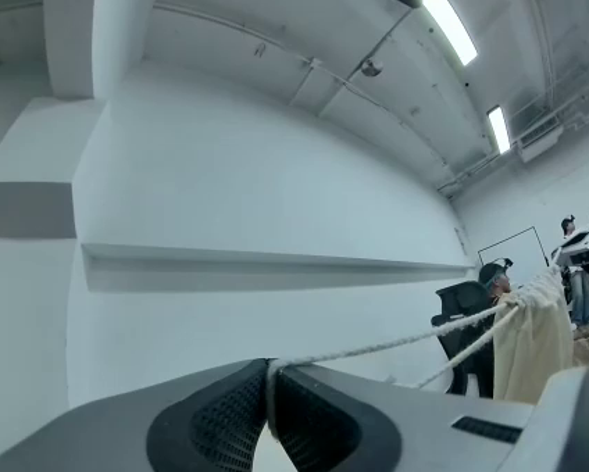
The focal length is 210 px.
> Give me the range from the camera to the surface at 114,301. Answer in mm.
657mm
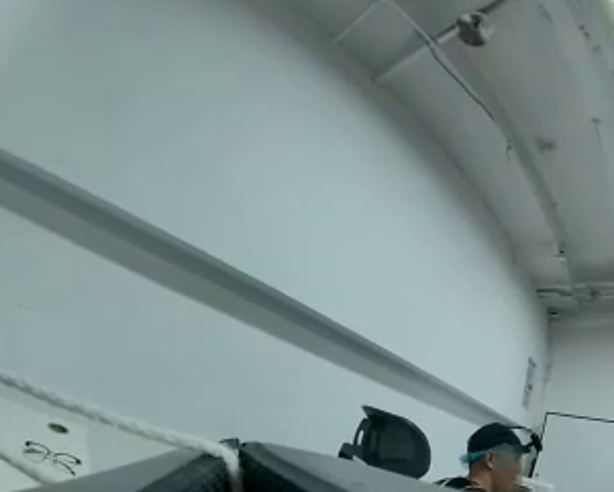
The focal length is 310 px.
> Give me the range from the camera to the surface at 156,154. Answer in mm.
1065mm
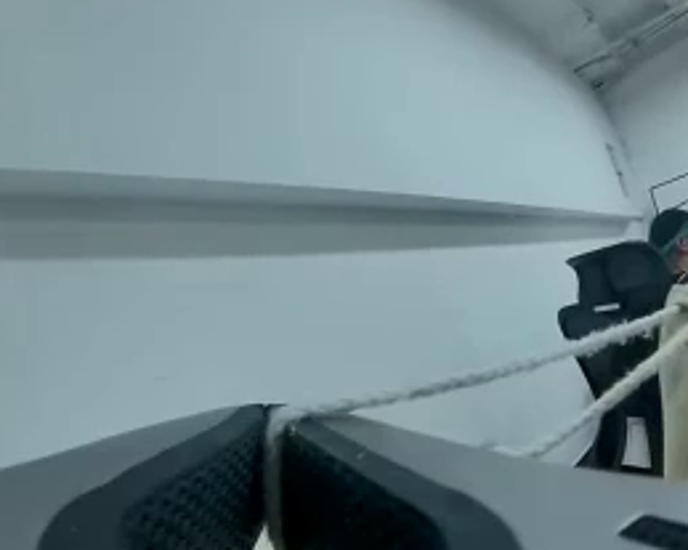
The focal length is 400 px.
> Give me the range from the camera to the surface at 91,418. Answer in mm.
771mm
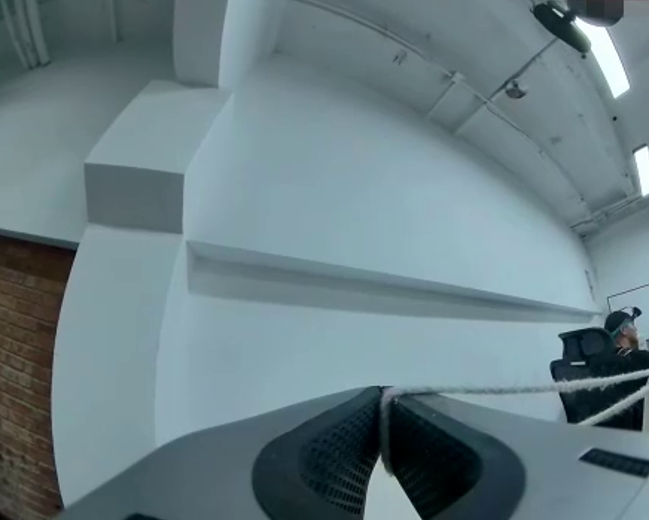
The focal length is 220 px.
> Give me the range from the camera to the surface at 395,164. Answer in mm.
1338mm
